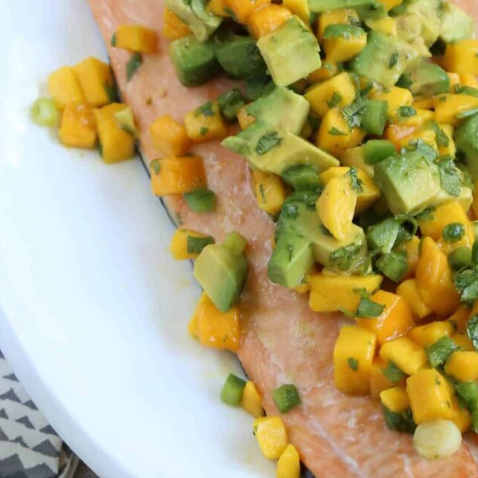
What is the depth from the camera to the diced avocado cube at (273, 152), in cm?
68.0
